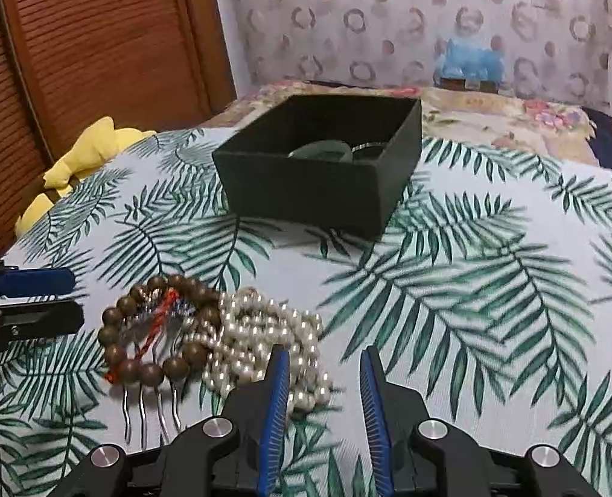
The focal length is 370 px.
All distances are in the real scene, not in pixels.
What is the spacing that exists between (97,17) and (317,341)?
47.86 inches

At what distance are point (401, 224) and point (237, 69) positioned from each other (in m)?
2.458

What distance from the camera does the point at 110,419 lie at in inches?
6.80

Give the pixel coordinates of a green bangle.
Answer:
(321, 151)

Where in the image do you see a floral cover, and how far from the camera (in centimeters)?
(502, 113), 110.4 centimeters

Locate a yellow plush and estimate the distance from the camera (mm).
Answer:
(86, 161), 692 mm

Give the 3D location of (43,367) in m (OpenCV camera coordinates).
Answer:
(-0.189, 0.081, 0.208)

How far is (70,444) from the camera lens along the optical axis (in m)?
0.161

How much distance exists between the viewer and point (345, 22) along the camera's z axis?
1.847 m

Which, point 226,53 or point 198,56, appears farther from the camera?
point 226,53

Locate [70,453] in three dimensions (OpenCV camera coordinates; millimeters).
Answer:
(-137, 114, 157)

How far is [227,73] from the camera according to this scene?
89.58 inches

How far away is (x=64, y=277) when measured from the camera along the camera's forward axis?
21.7 centimetres

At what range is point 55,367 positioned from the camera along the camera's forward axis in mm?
207

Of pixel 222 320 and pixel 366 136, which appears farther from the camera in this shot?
pixel 366 136

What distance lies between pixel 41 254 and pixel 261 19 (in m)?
2.231

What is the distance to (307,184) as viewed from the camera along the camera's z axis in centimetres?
24.4

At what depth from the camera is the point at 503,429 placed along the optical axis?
0.135 metres

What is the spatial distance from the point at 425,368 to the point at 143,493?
14.4 centimetres

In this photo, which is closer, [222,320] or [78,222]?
[222,320]

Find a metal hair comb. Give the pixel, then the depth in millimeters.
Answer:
[143,418], 172 millimeters

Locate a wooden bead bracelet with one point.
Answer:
[146, 336]
